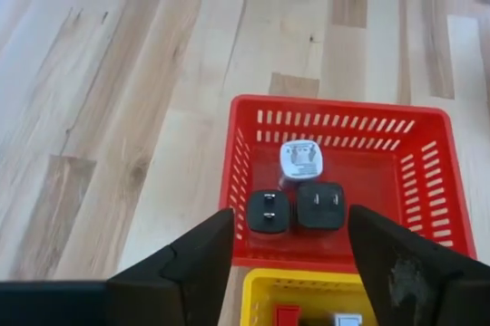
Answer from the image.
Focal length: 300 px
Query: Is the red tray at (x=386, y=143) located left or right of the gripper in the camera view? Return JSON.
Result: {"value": "right"}
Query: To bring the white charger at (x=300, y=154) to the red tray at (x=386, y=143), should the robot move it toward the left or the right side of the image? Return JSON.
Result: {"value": "right"}
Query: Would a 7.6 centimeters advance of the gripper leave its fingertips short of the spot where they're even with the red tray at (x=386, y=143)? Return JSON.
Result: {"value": true}
